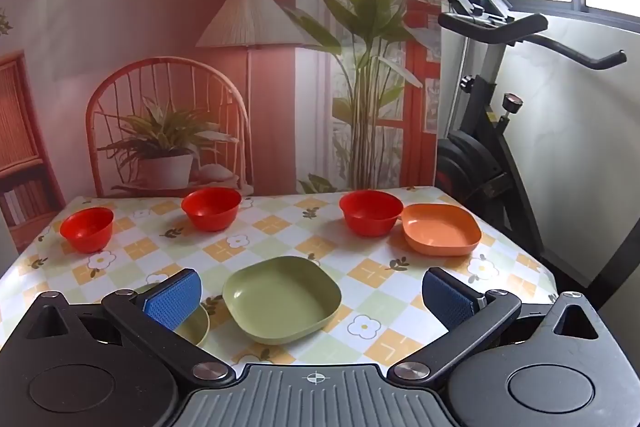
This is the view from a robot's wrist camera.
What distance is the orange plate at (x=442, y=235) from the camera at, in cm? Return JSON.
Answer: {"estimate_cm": 62}
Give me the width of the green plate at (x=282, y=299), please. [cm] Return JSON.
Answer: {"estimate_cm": 15}
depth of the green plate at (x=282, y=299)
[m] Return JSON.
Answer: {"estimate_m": 0.47}
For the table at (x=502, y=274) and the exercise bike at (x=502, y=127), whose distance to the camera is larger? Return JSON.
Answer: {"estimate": "exercise bike"}
